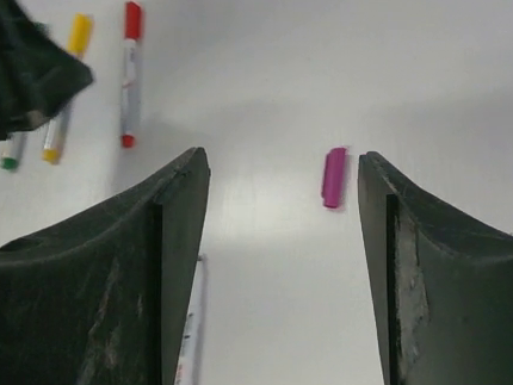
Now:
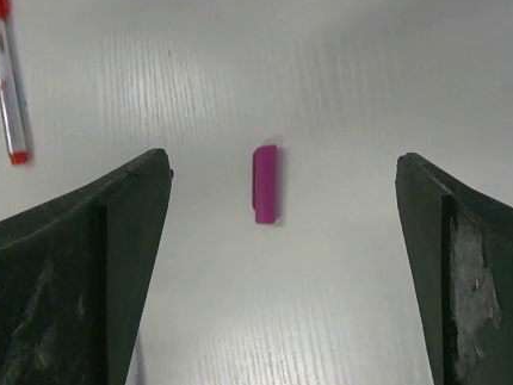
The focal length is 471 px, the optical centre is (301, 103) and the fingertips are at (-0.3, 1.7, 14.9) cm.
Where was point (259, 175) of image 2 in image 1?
[330, 171]
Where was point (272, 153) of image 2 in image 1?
[342, 153]
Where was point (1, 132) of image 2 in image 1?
[117, 119]
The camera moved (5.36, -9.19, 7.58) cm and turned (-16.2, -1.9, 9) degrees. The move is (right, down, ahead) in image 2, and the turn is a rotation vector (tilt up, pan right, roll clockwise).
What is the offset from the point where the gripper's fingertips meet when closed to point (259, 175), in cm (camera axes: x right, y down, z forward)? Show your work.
Match in image 1: (330, 171)
Lens distortion: small
Corrected for the turn = (330, 171) rotated by (16.2, 1.9, -9) degrees = (346, 31)
Parallax in y = 31 - 175 = -144 px
Pixels from centre = 31 - 103 = -72 px
Depth = (focal length * move down - pixels from centre * move ahead) / parallax = (471 * (-9.19) - (-72) * 7.58) / (-144) = (-4328.49 - (-545.76)) / (-144) = -3782.73 / (-144) = 26.3 cm
Right of the camera = (x - centre x) * depth / focal length = (259 - 301) * 26.3 / 471 = -2.3 cm
Down from the camera = (y - centre y) * depth / focal length = (175 - 103) * 26.3 / 471 = 4.0 cm
Offset = (right, down, depth) - fingertips = (-2.3, 4.0, 26.3) - (-0.3, 1.7, 14.9) = (-2.0, 2.3, 11.4) cm
If I closed now, would that point be between the fingertips? no
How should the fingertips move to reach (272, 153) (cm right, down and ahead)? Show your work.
Match in image 1: (342, 153)
Lens distortion: small
Corrected for the turn = (342, 153) rotated by (16.2, 1.9, -9) degrees = (355, 11)
Parallax in y = 11 - 153 = -142 px
Pixels from centre = 11 - 103 = -92 px
Depth = (focal length * move down - pixels from centre * move ahead) / parallax = (471 * (-9.19) - (-92) * 7.58) / (-142) = (-4328.49 - (-697.36)) / (-142) = -3631.13 / (-142) = 25.6 cm
Right of the camera = (x - centre x) * depth / focal length = (272 - 301) * 25.6 / 471 = -1.6 cm
Down from the camera = (y - centre y) * depth / focal length = (153 - 103) * 25.6 / 471 = 2.7 cm
Offset = (right, down, depth) - fingertips = (-1.6, 2.7, 25.6) - (-0.3, 1.7, 14.9) = (-1.3, 1.0, 10.7) cm
If I closed now, would that point be between the fingertips? no
